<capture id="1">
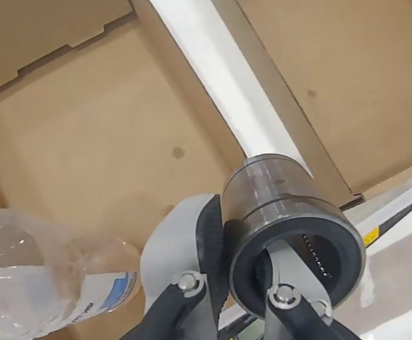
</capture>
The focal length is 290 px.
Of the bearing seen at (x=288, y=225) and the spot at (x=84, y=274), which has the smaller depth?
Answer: bearing seen at (x=288, y=225)
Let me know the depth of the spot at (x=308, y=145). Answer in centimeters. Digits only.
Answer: 24.7
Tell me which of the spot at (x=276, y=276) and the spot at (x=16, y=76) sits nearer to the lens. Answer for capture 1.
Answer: spot at (x=276, y=276)
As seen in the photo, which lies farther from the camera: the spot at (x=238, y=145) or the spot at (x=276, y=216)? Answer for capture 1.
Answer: spot at (x=238, y=145)
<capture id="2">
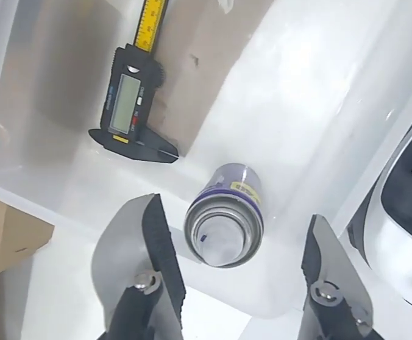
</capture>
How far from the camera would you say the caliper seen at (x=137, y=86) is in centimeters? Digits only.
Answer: 22.7
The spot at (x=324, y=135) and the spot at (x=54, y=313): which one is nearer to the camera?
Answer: spot at (x=324, y=135)
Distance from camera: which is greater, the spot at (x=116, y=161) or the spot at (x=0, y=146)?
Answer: spot at (x=116, y=161)
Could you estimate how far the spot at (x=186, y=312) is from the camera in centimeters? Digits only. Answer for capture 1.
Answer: 8.3
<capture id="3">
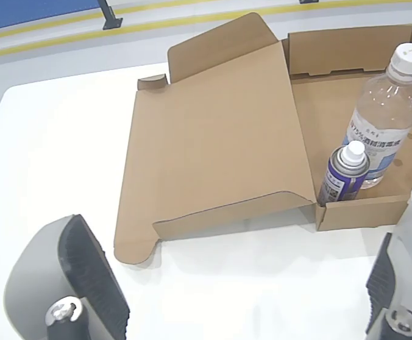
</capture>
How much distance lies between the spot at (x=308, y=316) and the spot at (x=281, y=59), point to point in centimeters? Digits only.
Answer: 37.7
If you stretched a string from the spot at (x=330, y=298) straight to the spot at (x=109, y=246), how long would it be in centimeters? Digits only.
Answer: 29.6
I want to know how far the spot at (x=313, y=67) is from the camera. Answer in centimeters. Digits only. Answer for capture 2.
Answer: 22.0
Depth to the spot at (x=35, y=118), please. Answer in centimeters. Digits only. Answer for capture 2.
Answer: 19.4
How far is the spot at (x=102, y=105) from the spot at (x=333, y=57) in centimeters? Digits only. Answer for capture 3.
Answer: 41.9
